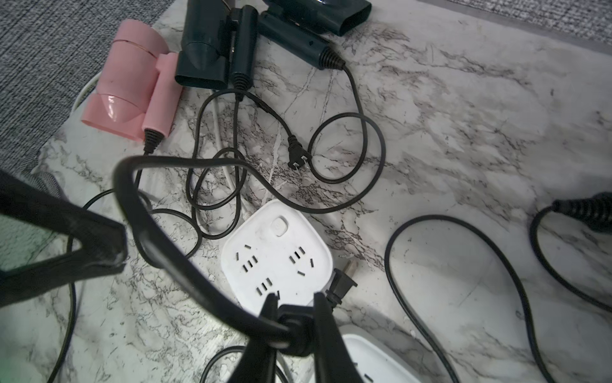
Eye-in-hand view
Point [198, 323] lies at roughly 0.238 m from the camera.
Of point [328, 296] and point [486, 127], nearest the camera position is point [328, 296].
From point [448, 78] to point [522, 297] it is 0.227 m.
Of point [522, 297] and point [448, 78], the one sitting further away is point [448, 78].
